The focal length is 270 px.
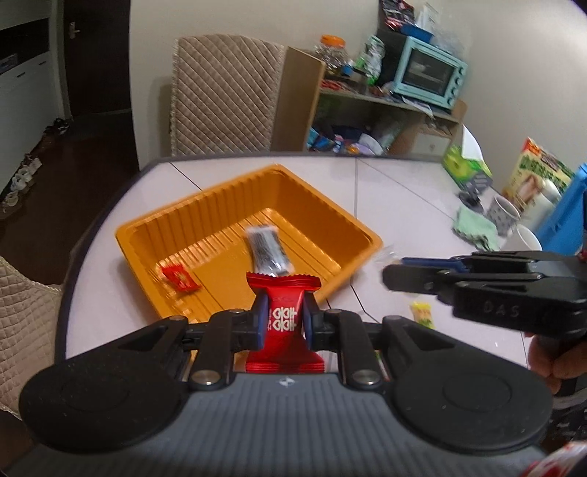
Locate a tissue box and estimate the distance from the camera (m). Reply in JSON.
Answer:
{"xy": [464, 171], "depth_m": 0.644}

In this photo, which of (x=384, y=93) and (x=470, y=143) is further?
(x=384, y=93)

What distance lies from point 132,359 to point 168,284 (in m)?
0.28

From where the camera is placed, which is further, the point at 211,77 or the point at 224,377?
the point at 211,77

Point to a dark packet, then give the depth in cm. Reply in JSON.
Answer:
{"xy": [266, 250], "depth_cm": 35.5}

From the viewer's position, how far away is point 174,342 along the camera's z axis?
0.253 ft

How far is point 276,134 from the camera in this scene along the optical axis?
1355 mm

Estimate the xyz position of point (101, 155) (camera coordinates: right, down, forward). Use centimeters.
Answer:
(-143.3, -59.7, 169.9)

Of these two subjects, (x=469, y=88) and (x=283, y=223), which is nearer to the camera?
(x=283, y=223)

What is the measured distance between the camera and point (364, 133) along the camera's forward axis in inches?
54.47

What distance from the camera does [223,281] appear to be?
0.34 m

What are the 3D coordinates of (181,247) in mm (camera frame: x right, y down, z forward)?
(-143, 21, 353)

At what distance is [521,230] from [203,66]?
1125 mm

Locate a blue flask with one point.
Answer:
[565, 217]

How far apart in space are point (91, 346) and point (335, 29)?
1457mm

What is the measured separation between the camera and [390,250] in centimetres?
43.6

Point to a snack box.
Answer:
(534, 176)

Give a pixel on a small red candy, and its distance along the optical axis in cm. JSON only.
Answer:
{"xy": [180, 277], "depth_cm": 30.5}

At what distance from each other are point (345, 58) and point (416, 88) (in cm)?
37.7

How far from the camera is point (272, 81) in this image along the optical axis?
984 mm

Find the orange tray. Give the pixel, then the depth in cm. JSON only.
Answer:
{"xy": [349, 219], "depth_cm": 36.5}

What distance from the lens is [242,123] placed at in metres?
1.07

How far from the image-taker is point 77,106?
2.00 m
